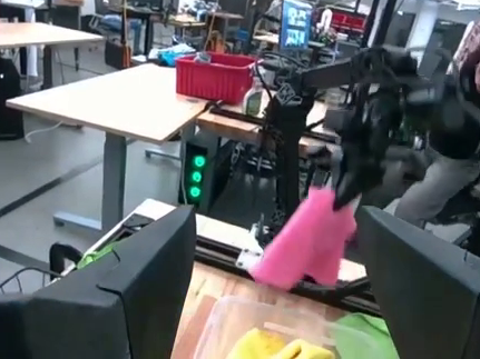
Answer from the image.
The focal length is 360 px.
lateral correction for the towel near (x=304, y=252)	right
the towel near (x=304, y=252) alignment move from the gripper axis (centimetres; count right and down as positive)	(6.7, 23.7)
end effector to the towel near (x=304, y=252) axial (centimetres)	33.7
